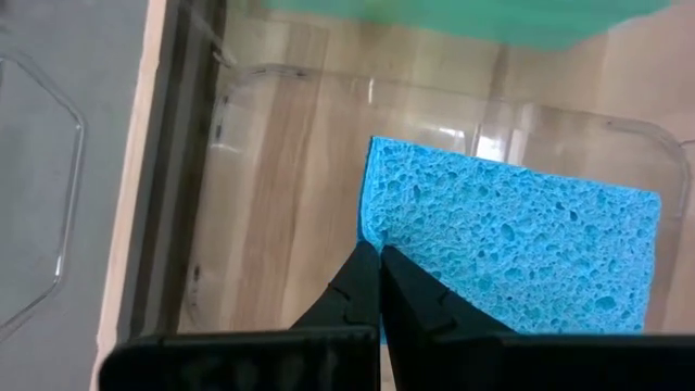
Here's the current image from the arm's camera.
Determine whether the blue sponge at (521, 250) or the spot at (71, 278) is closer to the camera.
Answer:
blue sponge at (521, 250)
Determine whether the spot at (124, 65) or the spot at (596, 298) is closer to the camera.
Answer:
spot at (596, 298)
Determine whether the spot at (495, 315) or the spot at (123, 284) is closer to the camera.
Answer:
spot at (495, 315)
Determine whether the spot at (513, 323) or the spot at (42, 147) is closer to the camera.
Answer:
spot at (513, 323)
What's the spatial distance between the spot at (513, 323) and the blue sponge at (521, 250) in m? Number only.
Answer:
0.024
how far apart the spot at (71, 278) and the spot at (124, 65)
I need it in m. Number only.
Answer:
0.125
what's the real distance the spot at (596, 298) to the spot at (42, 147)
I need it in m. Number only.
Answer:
0.281
